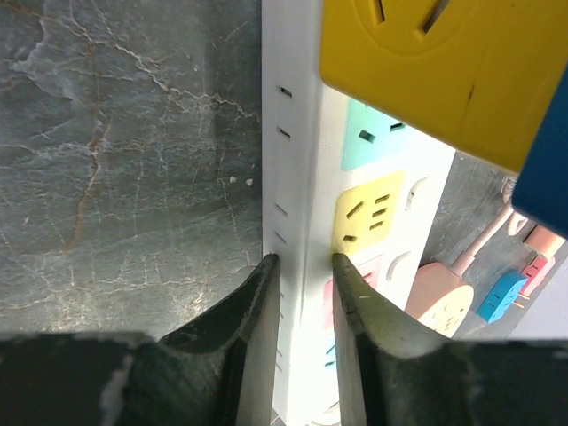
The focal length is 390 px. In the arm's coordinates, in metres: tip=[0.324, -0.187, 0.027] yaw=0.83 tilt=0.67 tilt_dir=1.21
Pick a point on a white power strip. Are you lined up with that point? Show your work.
White power strip: at (304, 108)
Spot straight below the gripper: (304, 262)
Error right in the picture ~ -0.002 m
Error up in the picture ~ 0.065 m
Picture right, in the arm's axes = (cos(yaw), sin(yaw)) = (cos(0.83), sin(0.83)) = (0.675, 0.738)
Picture up, in the arm's axes = (-sin(yaw), cos(yaw)) = (-0.738, 0.675)
Move = error right * picture right + error up * picture up = -0.002 * (0.675, 0.738) + 0.065 * (-0.738, 0.675) = (-0.049, 0.042) m
Goal = tip + move = (0.324, -0.187) + (-0.049, 0.042) = (0.275, -0.145) m
Length of the move = sqrt((-0.049)**2 + 0.042**2) = 0.065 m
Lined up (within 0.02 m)? 0.065 >= 0.02, so no
